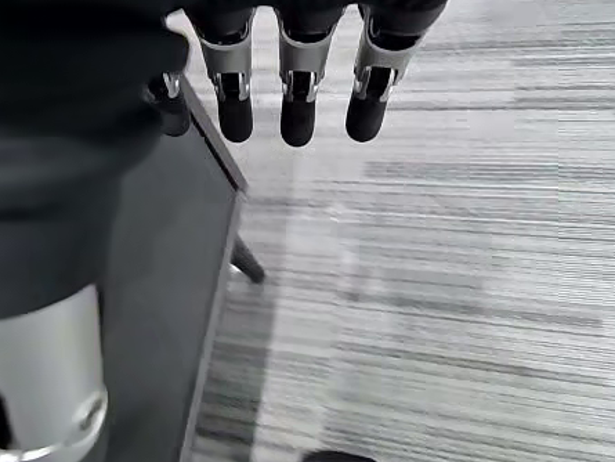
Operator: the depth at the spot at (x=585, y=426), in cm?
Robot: ~53.1 centimeters
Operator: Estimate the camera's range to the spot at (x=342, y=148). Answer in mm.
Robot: ~714 millimeters
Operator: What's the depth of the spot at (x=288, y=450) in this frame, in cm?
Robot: ~57.0 centimeters
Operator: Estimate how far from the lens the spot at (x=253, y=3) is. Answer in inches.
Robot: ~3.4 inches
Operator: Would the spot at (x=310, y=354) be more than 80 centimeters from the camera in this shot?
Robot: no
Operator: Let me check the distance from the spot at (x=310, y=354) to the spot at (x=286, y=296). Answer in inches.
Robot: ~3.5 inches
